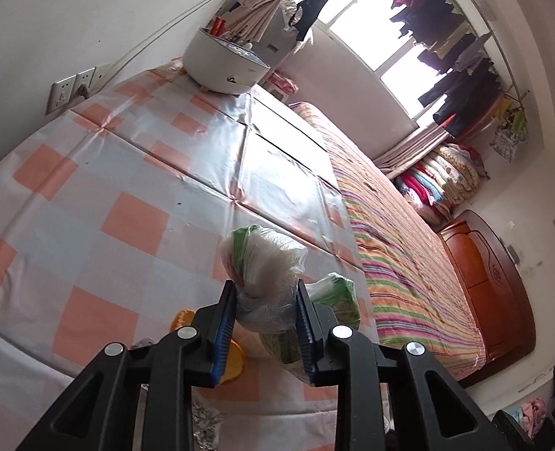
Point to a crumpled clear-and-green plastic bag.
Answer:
(264, 268)

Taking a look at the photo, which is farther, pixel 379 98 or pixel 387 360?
pixel 379 98

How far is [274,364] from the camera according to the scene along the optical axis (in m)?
0.21

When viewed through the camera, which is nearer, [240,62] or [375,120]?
[240,62]

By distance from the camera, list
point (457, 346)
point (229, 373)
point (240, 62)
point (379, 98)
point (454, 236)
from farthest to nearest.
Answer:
1. point (379, 98)
2. point (454, 236)
3. point (457, 346)
4. point (240, 62)
5. point (229, 373)

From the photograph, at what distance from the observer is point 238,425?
149 millimetres

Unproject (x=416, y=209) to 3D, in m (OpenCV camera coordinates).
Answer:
(1.503, -0.169, 2.344)

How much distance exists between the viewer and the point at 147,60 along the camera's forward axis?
2.367 ft

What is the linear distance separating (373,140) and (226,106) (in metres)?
2.68

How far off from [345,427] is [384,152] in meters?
3.22

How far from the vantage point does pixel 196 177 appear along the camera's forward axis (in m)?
0.30

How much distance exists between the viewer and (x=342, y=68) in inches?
84.13

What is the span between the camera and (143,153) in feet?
0.83

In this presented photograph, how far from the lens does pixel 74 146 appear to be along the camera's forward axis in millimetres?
184

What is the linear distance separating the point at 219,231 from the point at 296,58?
8.170 feet

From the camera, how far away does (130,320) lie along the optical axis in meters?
0.15

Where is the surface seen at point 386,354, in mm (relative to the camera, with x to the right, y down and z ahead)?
(38, 45, 71)

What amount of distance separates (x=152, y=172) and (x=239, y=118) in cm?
31.6
